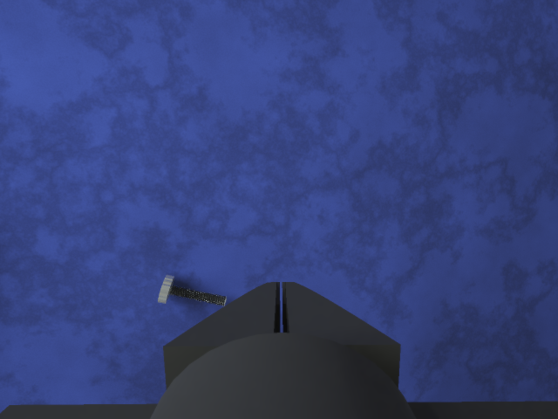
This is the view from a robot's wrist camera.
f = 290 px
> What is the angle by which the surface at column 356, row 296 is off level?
approximately 0°
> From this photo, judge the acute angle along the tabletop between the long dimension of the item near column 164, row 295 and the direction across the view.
approximately 17°
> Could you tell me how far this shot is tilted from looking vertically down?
approximately 12°
